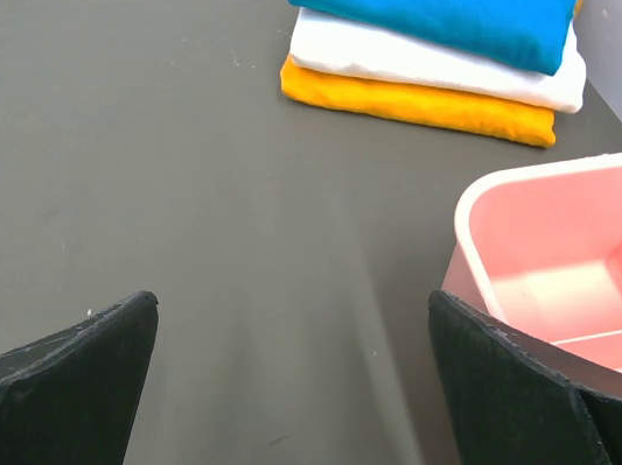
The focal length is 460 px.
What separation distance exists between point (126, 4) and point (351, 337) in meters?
0.350

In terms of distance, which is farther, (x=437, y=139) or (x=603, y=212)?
(x=437, y=139)

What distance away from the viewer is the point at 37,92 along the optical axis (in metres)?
0.331

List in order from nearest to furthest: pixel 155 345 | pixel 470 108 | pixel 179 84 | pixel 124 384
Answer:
pixel 124 384 < pixel 155 345 < pixel 470 108 < pixel 179 84

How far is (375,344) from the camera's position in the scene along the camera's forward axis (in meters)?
0.227

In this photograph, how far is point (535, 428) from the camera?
0.276 feet

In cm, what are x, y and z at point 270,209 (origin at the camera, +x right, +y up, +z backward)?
(-2.4, 1.4, -27.3)

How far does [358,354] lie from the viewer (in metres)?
0.224

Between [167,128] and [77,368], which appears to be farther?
[167,128]

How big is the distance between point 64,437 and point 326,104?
0.862 feet

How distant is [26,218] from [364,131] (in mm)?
218

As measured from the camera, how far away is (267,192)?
0.917ft

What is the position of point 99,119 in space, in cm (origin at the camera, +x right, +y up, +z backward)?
(-14.7, 7.9, -31.5)

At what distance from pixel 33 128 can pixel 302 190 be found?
194 mm

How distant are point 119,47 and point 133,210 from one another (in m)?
0.166

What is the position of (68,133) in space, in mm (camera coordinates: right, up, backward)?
(-166, 68, -308)

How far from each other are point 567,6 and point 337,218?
0.574 ft

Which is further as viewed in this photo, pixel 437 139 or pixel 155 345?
pixel 437 139

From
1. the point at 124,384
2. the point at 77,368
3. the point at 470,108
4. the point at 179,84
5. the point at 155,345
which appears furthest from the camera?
the point at 179,84

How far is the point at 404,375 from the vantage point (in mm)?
218

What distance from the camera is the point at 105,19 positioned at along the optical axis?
1.252 feet

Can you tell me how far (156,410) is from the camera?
209 mm

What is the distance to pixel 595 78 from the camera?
388 millimetres
